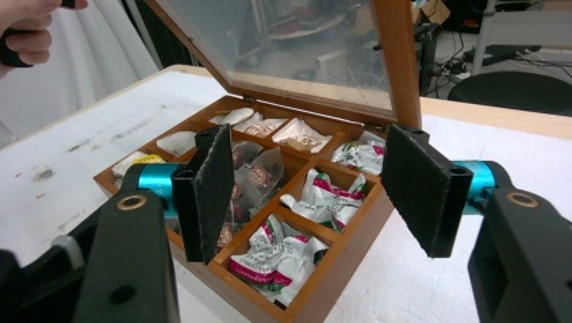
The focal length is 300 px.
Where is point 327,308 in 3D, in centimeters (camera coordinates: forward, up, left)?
(20.1, -10.1, -2.9)

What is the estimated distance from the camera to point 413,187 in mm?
92

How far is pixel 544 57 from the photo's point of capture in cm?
175.3

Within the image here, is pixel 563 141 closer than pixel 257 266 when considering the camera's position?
No

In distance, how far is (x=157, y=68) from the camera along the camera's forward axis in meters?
2.00

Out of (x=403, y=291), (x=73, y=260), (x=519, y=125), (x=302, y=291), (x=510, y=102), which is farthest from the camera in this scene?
(x=510, y=102)

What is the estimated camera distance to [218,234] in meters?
0.09

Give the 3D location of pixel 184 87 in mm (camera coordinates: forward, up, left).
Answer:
(603, 153, 208)

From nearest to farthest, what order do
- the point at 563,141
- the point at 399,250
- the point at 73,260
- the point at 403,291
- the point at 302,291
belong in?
the point at 73,260, the point at 302,291, the point at 403,291, the point at 399,250, the point at 563,141

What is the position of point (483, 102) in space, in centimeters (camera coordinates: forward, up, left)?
(77.7, 15.8, -52.5)

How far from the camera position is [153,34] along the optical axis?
6.215 ft

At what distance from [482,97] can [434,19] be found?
165.5 cm

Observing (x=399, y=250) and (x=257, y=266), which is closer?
(x=257, y=266)

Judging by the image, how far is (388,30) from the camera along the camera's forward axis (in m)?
0.18

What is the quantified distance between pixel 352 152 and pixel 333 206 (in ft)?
0.21

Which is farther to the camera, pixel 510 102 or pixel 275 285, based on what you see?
pixel 510 102

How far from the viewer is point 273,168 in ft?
0.92

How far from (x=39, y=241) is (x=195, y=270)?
0.21 meters

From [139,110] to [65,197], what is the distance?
0.755 feet

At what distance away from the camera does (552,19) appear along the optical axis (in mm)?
1234

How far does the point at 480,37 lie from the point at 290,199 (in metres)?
1.60

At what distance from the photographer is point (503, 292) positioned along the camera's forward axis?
0.06 metres

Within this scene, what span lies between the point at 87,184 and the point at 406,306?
397 mm
